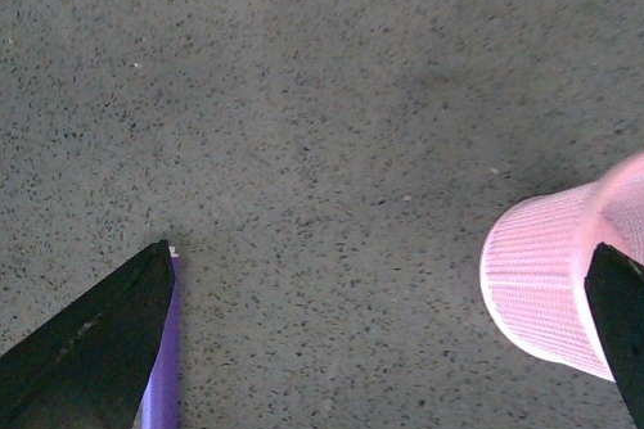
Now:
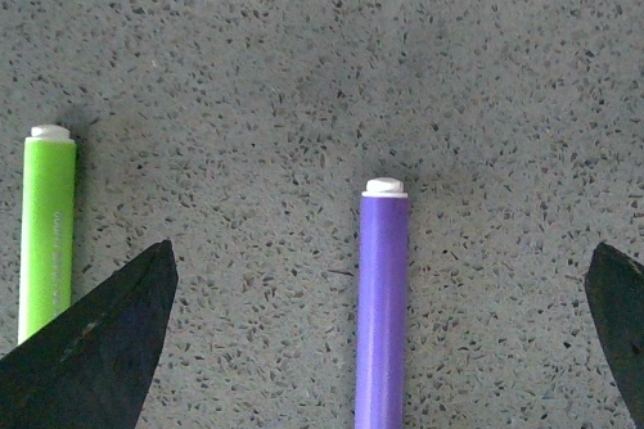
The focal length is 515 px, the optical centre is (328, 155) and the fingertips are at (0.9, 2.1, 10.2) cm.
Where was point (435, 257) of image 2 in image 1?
[203, 299]
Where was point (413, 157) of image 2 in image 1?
[186, 228]
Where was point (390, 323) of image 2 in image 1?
[165, 349]
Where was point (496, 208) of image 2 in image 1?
[245, 260]
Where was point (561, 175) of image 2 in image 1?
[289, 233]
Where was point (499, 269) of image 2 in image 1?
[248, 303]
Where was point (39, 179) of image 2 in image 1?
out of view
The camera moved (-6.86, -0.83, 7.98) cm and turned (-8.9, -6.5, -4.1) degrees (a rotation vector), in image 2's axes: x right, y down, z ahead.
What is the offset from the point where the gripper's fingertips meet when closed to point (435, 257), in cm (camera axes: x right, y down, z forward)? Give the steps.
In image 1: (203, 299)
Lens distortion: small
Without the rotation = (203, 299) rotated by (8.9, 6.5, 4.1) degrees = (260, 207)
Parallax in x = 260 − 435 = -175 px
Pixels from centre = 260 − 328 = -68 px
Depth = (focal length × move right − pixels from centre × move ahead) ÷ parallax = (515 × (-6.86) − (-68) × 7.98) ÷ (-175) = (-3532.9 − (-542.64)) ÷ (-175) = -2990.26 ÷ (-175) = 17.1 cm
Right of the camera = (x − centre x) × depth ÷ focal length = (435 − 328) × 17.1 ÷ 515 = 3.6 cm
Down from the camera = (y − centre y) × depth ÷ focal length = (257 − 155) × 17.1 ÷ 515 = 3.4 cm
Offset = (right, down, depth) − fingertips = (3.6, 3.4, 17.1) − (0.9, 2.1, 10.2) = (2.7, 1.3, 6.9) cm
Is that point where the fingertips would close? no
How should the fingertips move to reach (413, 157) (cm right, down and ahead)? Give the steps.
In image 1: (186, 228)
Lens distortion: small
Without the rotation = (186, 228) rotated by (8.9, 6.5, 4.1) degrees = (246, 139)
Parallax in x = 246 − 413 = -167 px
Pixels from centre = 246 − 328 = -82 px
Depth = (focal length × move right − pixels from centre × move ahead) ÷ parallax = (515 × (-6.86) − (-82) × 7.98) ÷ (-167) = (-3532.9 − (-654.36)) ÷ (-167) = -2878.54 ÷ (-167) = 17.2 cm
Right of the camera = (x − centre x) × depth ÷ focal length = (413 − 328) × 17.2 ÷ 515 = 2.8 cm
Down from the camera = (y − centre y) × depth ÷ focal length = (157 − 155) × 17.2 ÷ 515 = 0.1 cm
Offset = (right, down, depth) − fingertips = (2.8, 0.1, 17.2) − (0.9, 2.1, 10.2) = (1.9, -2.0, 7.0) cm
Is that point where the fingertips would close? no
